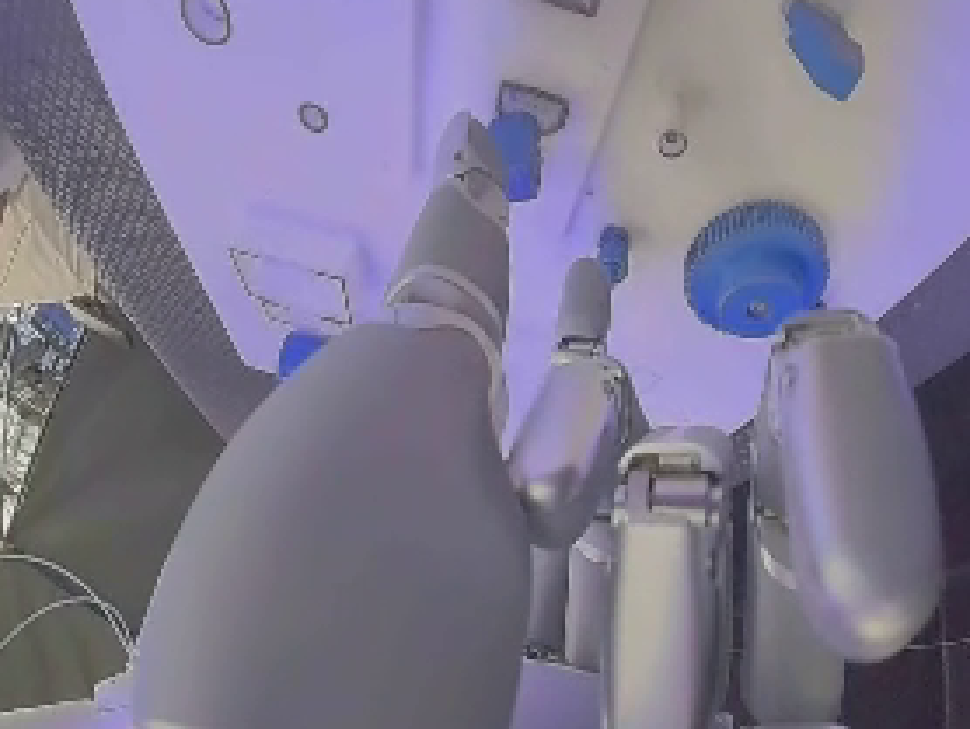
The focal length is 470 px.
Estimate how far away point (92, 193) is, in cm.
24.0
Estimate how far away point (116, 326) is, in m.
1.051
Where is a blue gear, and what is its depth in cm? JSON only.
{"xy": [755, 266], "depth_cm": 15.9}
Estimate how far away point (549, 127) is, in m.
0.149
